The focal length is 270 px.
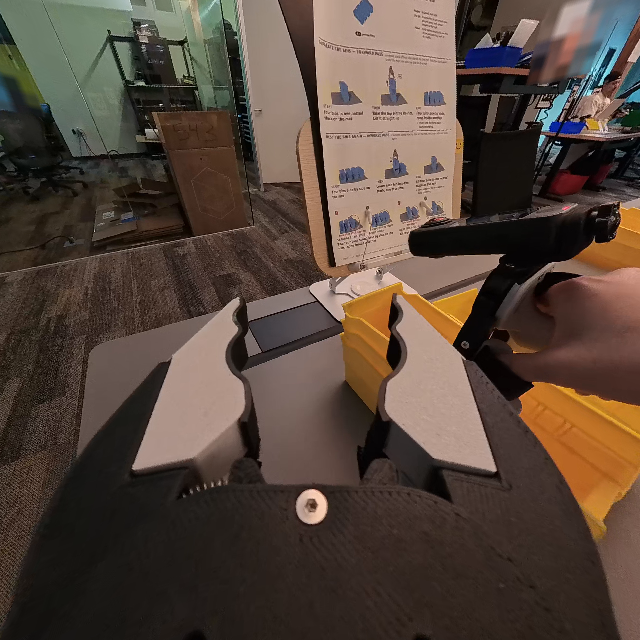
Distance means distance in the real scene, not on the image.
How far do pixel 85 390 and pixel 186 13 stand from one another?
566.8 centimetres

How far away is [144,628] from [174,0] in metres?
6.208

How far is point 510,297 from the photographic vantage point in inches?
7.27

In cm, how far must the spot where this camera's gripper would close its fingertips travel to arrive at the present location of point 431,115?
48.8

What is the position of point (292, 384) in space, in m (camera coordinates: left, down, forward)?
(0.045, 0.104, 0.435)

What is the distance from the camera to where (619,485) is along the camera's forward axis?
0.769ft

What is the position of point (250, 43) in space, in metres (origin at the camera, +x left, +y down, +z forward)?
(0.790, -3.129, 3.039)

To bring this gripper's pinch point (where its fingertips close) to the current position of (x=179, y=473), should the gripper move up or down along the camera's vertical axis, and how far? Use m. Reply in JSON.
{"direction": "down", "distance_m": 0.048}

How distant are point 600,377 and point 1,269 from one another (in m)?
3.323

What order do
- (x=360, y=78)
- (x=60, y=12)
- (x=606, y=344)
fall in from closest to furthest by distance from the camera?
(x=606, y=344), (x=360, y=78), (x=60, y=12)

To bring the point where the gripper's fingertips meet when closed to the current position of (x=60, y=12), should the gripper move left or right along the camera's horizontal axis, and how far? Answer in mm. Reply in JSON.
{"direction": "left", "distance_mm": 3503}

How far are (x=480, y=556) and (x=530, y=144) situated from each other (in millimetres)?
1531

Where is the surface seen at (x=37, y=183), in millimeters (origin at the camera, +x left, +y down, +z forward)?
(3670, -1776, 3493)

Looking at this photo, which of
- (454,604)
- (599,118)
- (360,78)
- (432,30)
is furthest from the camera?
(599,118)

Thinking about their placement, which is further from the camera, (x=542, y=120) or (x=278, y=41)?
(x=542, y=120)

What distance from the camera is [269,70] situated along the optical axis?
3.260 meters

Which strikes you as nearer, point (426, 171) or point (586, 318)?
point (586, 318)

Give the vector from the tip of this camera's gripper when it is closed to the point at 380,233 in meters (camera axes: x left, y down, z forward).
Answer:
(-0.106, -0.137, 0.317)

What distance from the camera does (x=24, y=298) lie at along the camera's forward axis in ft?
5.924

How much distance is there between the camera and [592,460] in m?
0.251

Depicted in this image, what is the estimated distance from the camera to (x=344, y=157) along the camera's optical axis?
1.329ft

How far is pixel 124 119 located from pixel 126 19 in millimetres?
1240

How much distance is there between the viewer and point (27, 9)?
3517 millimetres

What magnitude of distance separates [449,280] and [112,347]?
2.481 feet

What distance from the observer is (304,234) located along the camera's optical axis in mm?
2660

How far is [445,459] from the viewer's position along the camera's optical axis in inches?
2.42

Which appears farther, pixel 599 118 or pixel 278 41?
pixel 599 118
